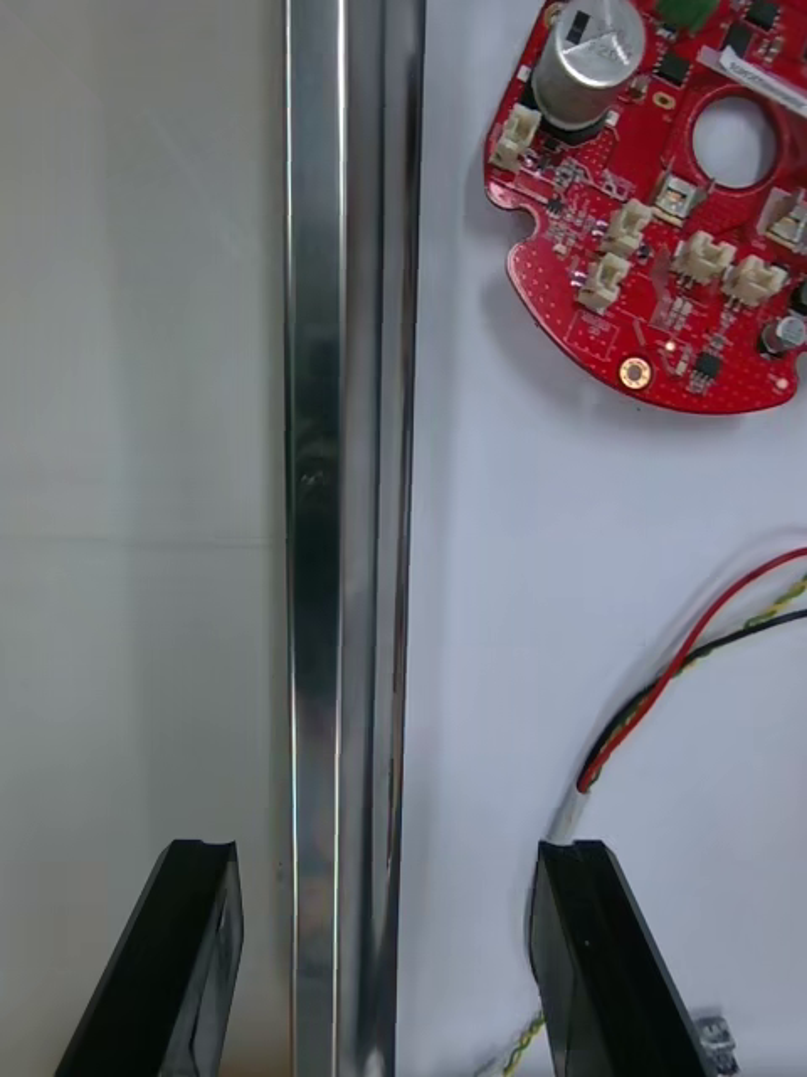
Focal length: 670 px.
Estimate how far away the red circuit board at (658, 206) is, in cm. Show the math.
True span ≈ 5.3 cm
Opposite edges: (498, 206), (765, 206)
Span in the image = 765 − 498 = 267 px
Distance = focal length × true span ÷ span in the image = 670 × 5.3 ÷ 267 = 13.3 cm
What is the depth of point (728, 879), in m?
0.181
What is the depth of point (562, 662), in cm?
16.4
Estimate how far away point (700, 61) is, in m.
0.126
